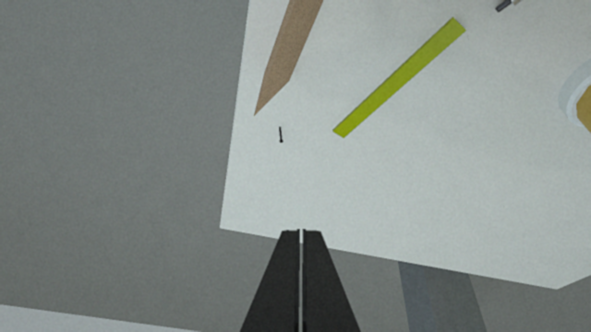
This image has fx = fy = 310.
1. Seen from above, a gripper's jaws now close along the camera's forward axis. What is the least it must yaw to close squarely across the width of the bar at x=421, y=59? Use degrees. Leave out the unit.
55
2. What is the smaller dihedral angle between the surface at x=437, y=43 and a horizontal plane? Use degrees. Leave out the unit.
1
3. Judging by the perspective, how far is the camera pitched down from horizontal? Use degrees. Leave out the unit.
43
